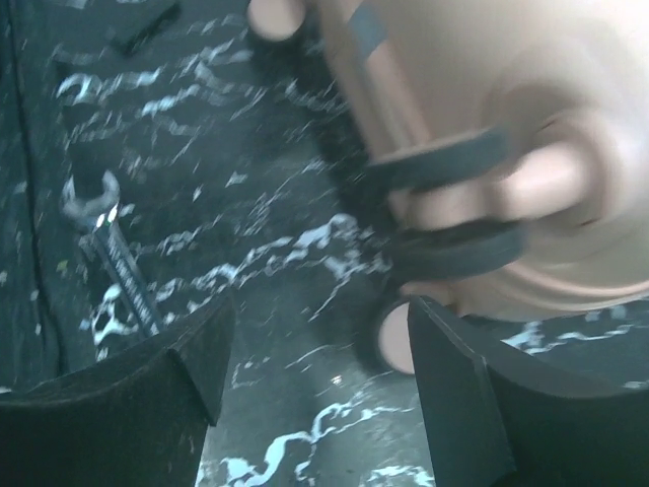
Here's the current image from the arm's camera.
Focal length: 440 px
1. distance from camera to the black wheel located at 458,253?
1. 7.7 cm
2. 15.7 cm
2
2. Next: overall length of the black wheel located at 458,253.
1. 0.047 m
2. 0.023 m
1
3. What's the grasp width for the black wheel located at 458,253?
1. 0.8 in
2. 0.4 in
1
